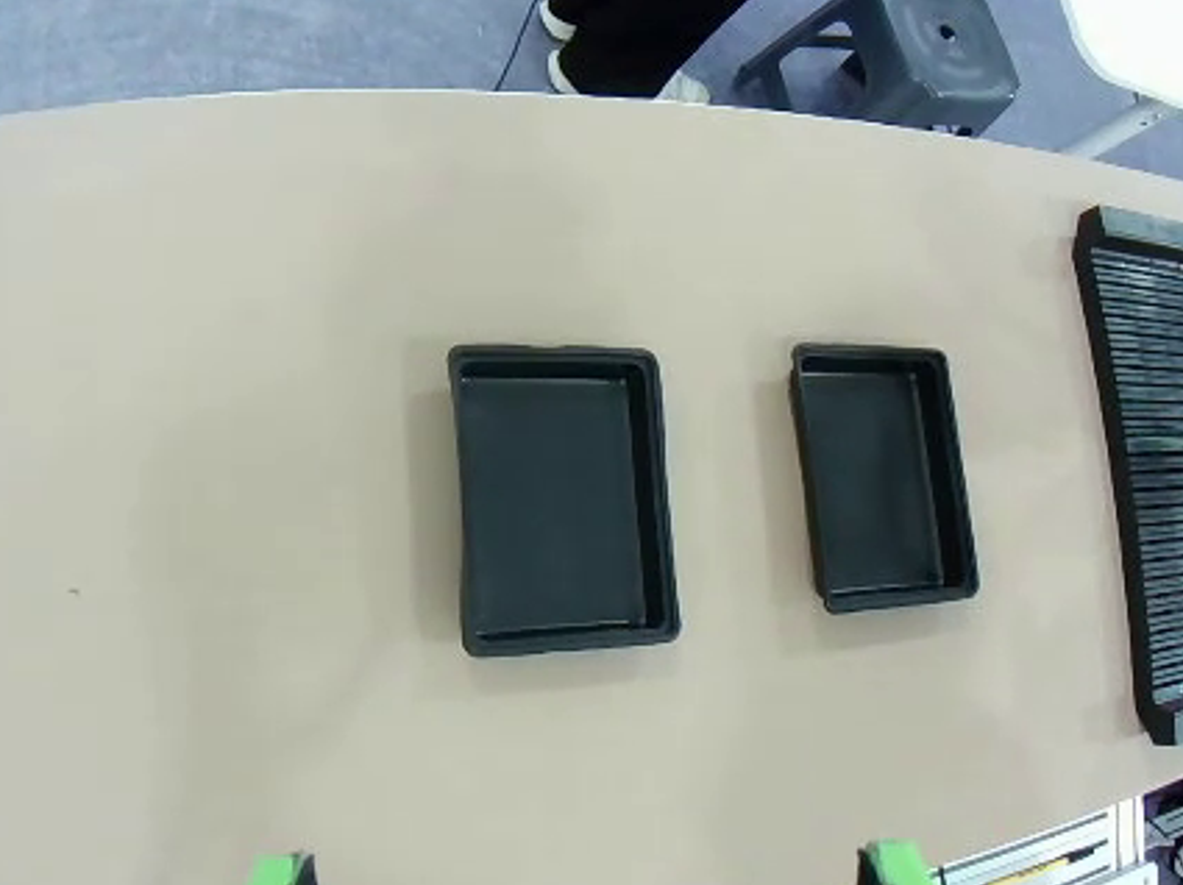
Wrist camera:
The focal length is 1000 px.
Question: What would you say the width of the tray @ (560, 424) is? Tell me briefly.
Answer: The tray @ (560, 424) measures 13.0cm across.

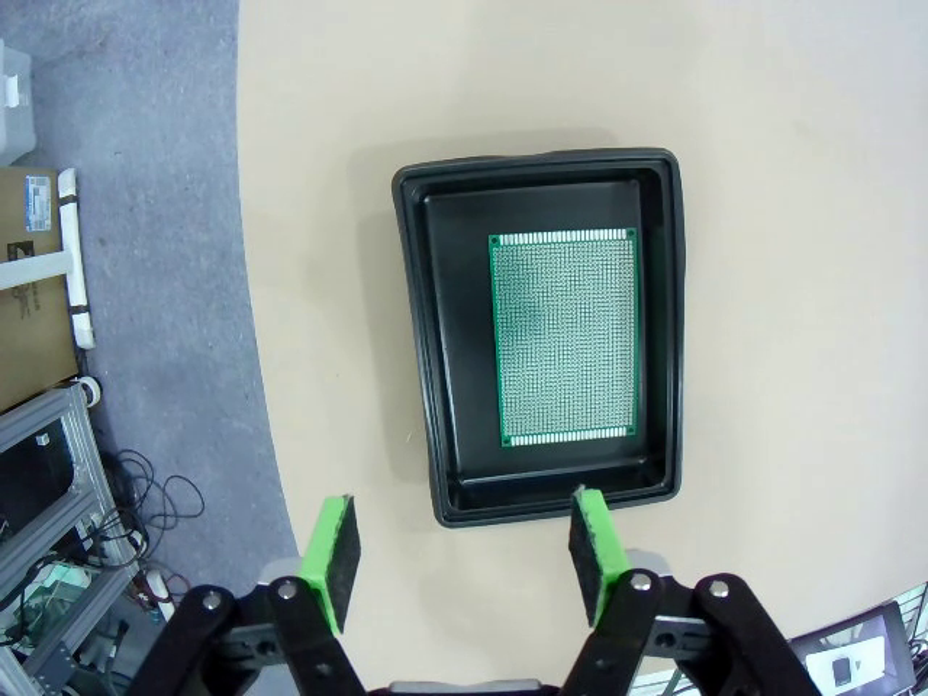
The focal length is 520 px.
Question: What would you say the width of the green perforated circuit board is? Tell me briefly.
Answer: The green perforated circuit board measures 7.9cm across.

